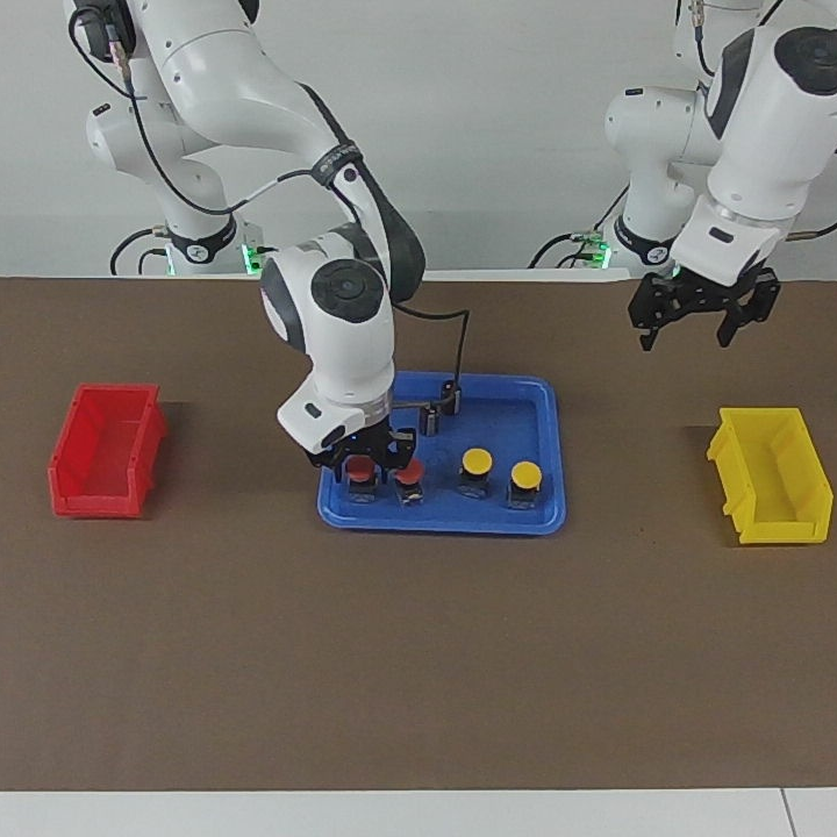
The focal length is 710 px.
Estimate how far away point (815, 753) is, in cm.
80.9
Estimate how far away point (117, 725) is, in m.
0.816
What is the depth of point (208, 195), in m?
1.214
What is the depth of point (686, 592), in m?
0.922
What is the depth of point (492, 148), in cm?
175.1
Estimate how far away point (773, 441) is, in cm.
103.3
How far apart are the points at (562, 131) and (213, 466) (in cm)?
121.1
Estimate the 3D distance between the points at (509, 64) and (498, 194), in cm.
34.7
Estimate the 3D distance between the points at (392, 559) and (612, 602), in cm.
28.9
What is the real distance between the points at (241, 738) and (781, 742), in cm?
61.7
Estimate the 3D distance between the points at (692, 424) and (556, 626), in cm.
38.8
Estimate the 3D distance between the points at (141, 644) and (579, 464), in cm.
63.0
